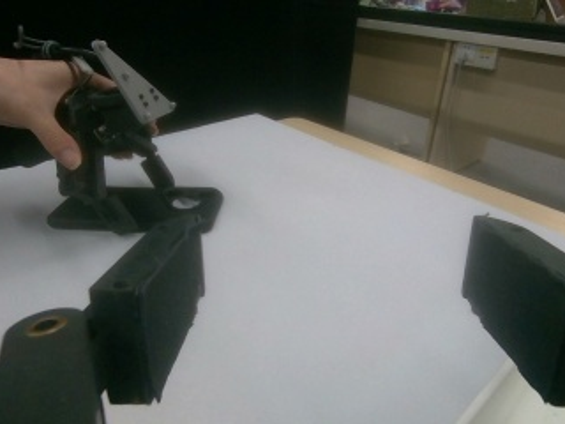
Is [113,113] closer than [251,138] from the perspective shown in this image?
Yes

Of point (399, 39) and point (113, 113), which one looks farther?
point (399, 39)

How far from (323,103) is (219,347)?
1.475m

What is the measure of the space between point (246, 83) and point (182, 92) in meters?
0.306

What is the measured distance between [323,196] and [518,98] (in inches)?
55.28

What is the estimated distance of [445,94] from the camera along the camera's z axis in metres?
1.657

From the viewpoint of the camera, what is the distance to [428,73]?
169.5 cm

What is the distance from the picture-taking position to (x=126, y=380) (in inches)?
2.72

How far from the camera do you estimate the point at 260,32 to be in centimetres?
153.1

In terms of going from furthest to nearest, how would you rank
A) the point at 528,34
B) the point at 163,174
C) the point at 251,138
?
the point at 528,34
the point at 251,138
the point at 163,174

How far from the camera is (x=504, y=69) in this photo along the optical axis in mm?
1454

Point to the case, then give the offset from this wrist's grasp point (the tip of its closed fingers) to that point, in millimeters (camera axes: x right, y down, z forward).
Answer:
(188, 205), offset (-116, -15, 308)

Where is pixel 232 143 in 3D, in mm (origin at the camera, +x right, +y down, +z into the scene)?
(-74, -101, 574)

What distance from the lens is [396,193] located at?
0.452m

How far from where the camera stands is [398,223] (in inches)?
15.60

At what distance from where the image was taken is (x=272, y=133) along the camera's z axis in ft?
2.020

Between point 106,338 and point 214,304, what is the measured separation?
0.770 ft

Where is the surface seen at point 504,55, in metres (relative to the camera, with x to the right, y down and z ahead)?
(0.855, -0.603, 1.435)
